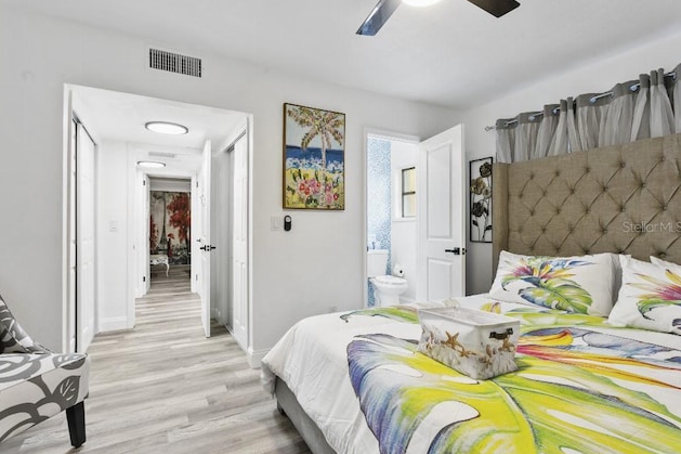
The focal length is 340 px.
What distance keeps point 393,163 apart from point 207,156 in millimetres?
2565

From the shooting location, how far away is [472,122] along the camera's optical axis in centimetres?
358

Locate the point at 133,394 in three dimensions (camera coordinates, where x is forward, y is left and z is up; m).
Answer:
(2.28, 1.39, -1.13)

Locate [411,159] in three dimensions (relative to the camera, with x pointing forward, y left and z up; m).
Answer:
(4.58, -0.96, 0.90)

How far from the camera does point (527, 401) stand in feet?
3.07

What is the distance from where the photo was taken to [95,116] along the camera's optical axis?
9.68 feet

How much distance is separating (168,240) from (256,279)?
6.83 metres

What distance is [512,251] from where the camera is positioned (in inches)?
115

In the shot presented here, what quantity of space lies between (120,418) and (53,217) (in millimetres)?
1283

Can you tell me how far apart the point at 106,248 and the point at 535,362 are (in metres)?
4.14

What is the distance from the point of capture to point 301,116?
288cm

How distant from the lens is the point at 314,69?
2.77 meters

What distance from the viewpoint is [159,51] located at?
237cm

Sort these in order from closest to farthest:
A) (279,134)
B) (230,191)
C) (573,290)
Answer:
1. (573,290)
2. (279,134)
3. (230,191)

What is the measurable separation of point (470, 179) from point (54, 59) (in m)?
3.47

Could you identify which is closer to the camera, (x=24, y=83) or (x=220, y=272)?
(x=24, y=83)

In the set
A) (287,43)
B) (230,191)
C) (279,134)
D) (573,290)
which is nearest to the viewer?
(573,290)

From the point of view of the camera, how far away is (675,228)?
6.59ft

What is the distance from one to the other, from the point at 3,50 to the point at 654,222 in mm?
4041

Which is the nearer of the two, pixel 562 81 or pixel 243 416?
pixel 243 416

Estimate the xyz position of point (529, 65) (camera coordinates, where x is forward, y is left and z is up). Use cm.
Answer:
(267, -149, 127)

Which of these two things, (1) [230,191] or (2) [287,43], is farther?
(1) [230,191]

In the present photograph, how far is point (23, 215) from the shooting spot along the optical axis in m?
2.03
